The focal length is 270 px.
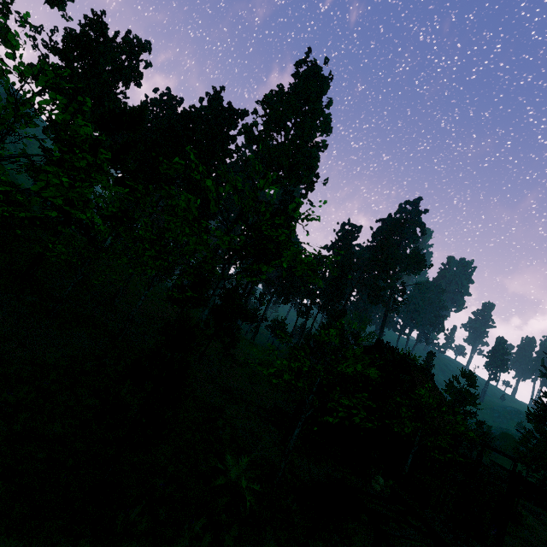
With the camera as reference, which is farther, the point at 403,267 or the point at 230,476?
the point at 403,267

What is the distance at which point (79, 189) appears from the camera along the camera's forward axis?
6.57 m

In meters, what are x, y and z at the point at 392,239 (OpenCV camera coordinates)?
(30.71, -8.69, 70.44)

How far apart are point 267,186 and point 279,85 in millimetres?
43078

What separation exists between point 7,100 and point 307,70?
57578 mm

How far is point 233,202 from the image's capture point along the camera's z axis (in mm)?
70125

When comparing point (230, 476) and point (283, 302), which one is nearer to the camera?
point (230, 476)

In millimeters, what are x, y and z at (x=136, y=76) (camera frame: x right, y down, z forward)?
(-20893, -30006, 41656)

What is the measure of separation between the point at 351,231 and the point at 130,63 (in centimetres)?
5484

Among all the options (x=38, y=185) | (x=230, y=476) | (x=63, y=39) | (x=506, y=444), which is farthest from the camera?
(x=506, y=444)

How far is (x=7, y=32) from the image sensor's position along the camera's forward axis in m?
6.30

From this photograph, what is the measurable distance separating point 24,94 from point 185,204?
8.20m

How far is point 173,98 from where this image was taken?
60.2 m

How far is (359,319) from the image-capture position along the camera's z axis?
2911 inches

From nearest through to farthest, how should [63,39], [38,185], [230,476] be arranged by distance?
[38,185] < [230,476] < [63,39]

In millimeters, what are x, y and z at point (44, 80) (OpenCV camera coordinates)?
(-6057, -5087, 7219)

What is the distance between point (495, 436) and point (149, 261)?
88.5 metres

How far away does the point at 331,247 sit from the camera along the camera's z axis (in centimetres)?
7025

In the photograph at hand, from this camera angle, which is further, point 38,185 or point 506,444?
point 506,444

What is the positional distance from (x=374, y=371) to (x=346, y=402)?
2.06 m

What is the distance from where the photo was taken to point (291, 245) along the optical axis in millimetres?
22969

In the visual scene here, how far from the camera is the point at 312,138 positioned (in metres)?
51.7

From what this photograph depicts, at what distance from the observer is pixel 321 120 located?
51812 millimetres
